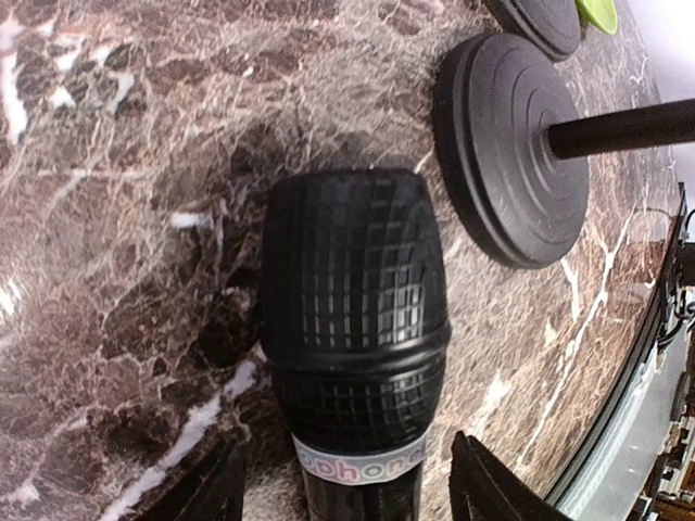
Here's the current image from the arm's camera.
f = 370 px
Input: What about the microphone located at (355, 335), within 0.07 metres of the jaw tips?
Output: Yep.
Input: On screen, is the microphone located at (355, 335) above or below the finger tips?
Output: Above.
